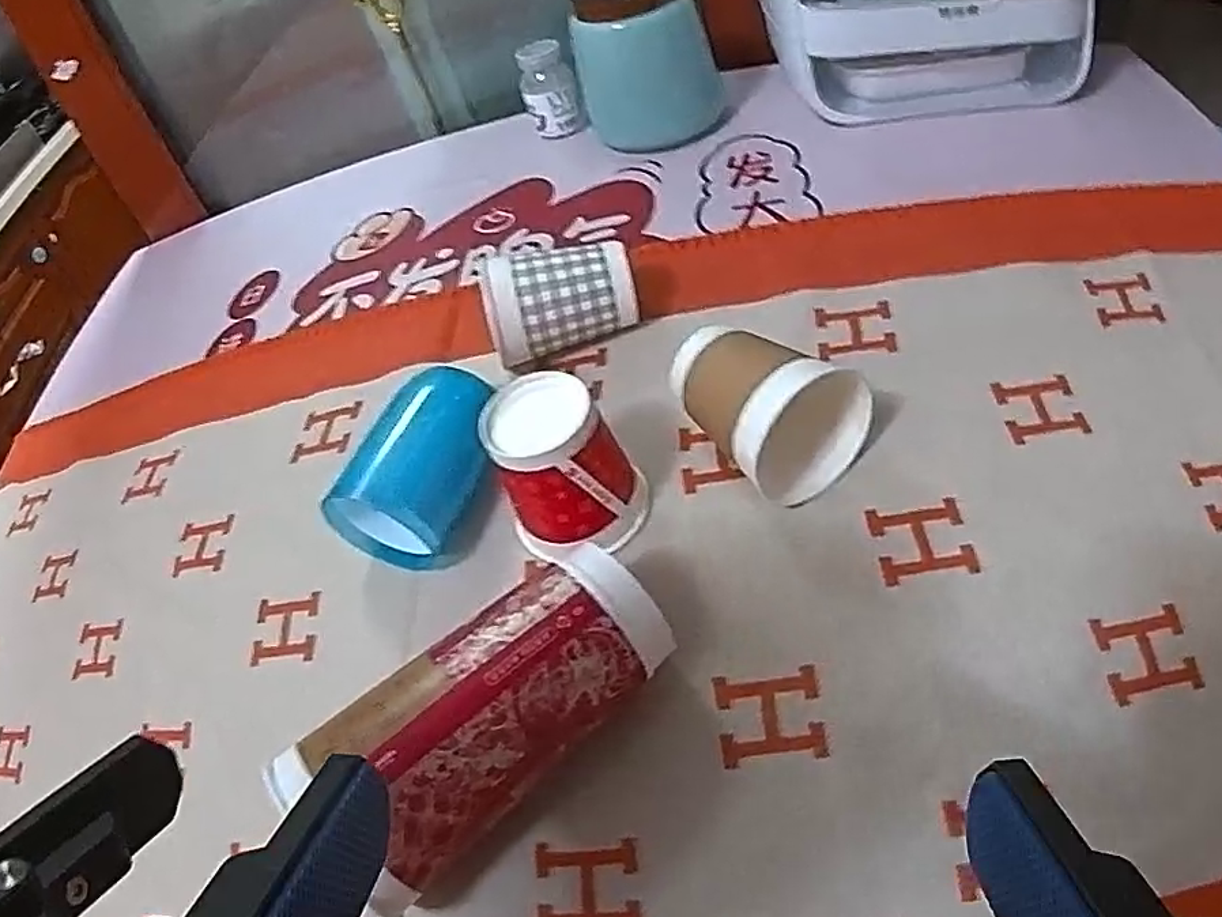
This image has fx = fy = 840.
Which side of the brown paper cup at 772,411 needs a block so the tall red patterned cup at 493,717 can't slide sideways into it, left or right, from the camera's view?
left
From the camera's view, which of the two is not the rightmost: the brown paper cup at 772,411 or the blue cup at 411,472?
the blue cup
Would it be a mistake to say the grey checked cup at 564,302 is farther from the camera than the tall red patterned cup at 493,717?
no
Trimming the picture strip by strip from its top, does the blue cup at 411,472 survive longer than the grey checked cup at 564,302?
yes
